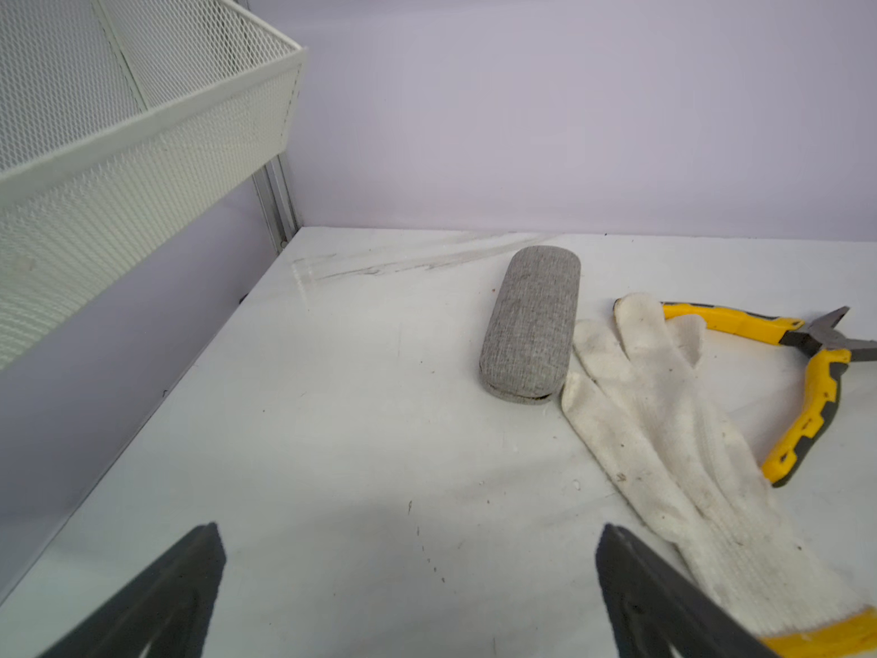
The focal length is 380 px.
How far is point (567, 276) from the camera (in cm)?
30.3
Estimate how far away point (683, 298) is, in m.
0.327
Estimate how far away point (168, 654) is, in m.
0.079
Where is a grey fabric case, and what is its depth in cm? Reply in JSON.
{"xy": [529, 332], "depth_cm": 26.1}
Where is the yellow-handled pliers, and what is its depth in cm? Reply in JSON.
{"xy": [830, 349], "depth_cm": 25.0}
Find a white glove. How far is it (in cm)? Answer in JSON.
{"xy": [668, 447], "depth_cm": 21.5}
